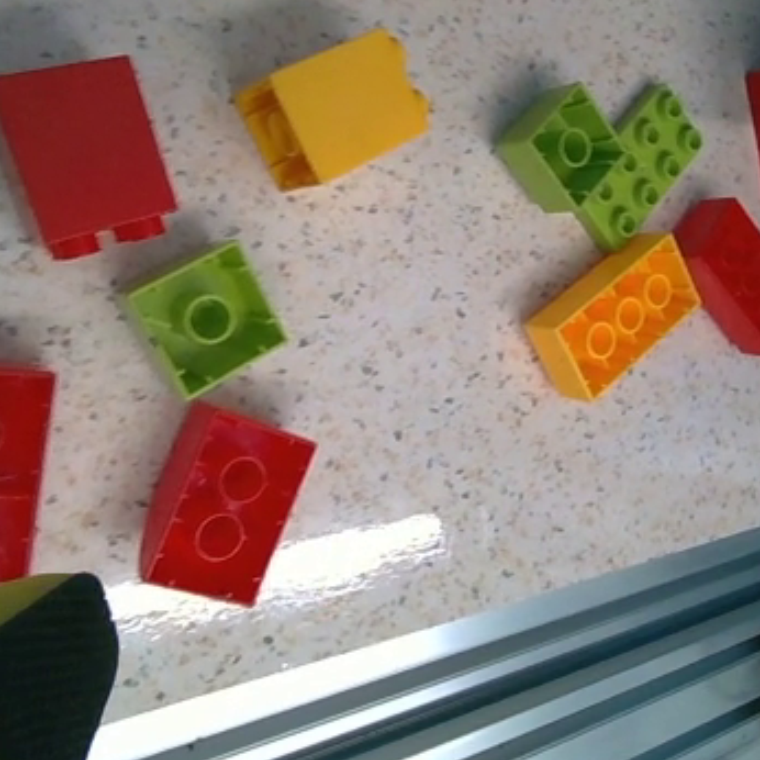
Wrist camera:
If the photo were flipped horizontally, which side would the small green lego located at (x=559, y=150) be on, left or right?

left

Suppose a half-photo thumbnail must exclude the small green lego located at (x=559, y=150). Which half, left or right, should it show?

left

